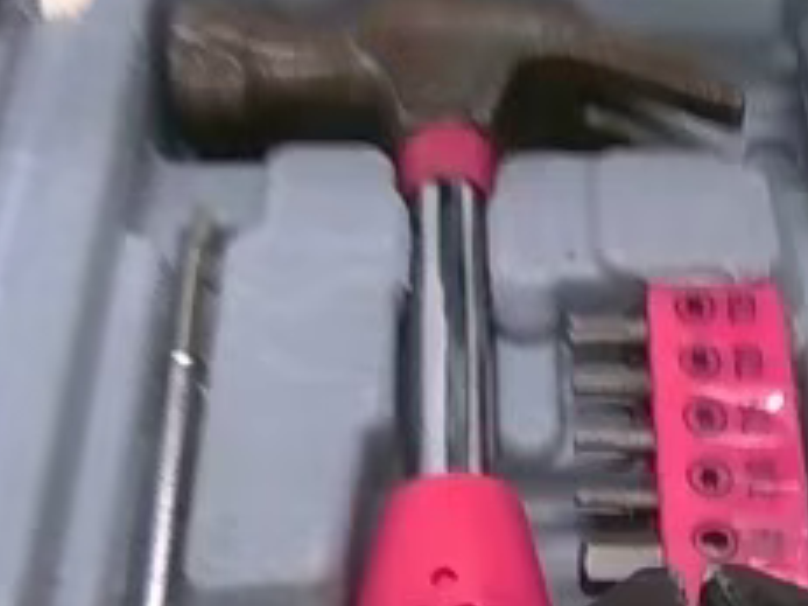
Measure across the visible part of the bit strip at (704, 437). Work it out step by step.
True size ≈ 2.4 cm
Edge pixels: (576, 443), (799, 433)
Size in the image = √((799 - 576)² + (443 - 433)²) = 223 px
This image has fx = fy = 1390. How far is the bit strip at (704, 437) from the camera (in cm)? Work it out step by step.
Depth = focal length × true size / size in the image = 1390 × 2.4 / 223 = 15.0 cm
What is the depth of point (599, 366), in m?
0.153
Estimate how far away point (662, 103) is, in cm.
17.3
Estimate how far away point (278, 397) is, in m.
0.144
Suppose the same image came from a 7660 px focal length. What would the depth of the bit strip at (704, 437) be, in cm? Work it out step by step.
Depth = focal length × true size / size in the image = 7660 × 2.4 / 223 = 82.4 cm
